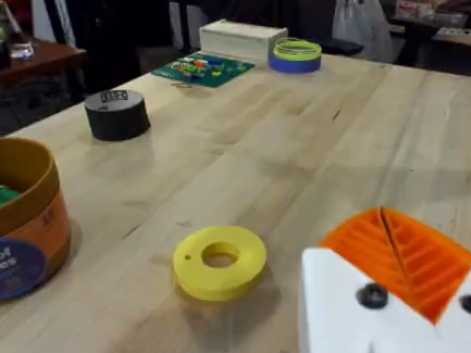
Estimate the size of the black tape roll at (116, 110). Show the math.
True size ≈ 8.2 cm
Edges: (89, 121), (145, 107)
Apparent size = √((145 - 89)² + (121 - 107)²) = 58 px
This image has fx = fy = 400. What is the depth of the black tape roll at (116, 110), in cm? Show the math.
Distance from the camera = focal length · true size / apparent size = 400 · 8.2 / 58 = 56.6 cm
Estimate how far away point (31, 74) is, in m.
1.18
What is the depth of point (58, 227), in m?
0.36
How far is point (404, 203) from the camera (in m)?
0.48
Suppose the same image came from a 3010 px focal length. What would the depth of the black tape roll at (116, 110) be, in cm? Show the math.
Distance from the camera = focal length · true size / apparent size = 3010 · 8.2 / 58 = 425.6 cm
